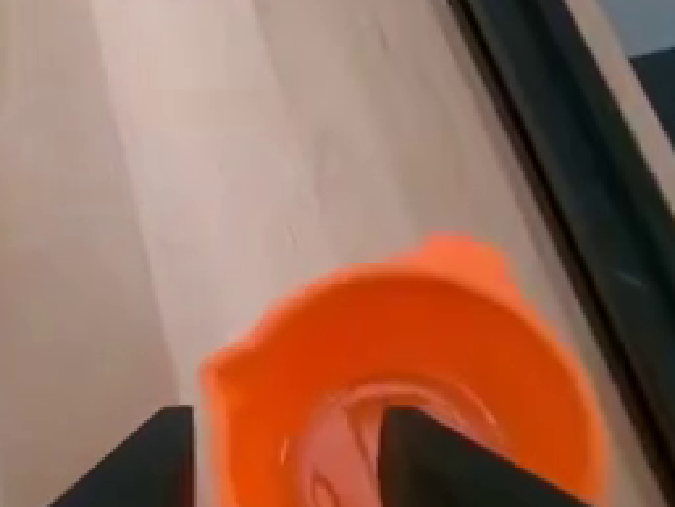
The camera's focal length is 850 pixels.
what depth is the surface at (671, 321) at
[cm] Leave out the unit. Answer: 19.2
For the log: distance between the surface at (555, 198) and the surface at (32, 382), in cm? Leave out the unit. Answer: 13.6
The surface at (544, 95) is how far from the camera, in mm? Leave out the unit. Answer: 218
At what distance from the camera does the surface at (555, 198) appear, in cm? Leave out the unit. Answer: 21.5
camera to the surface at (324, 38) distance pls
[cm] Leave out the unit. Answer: 24.6
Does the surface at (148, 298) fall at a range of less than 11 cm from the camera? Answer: Nope
